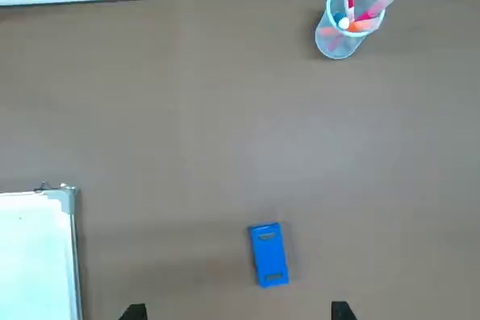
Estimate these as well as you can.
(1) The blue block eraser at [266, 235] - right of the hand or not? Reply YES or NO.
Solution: YES
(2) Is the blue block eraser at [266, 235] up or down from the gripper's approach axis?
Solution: down
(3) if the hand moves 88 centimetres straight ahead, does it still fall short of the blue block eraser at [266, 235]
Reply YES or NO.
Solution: NO
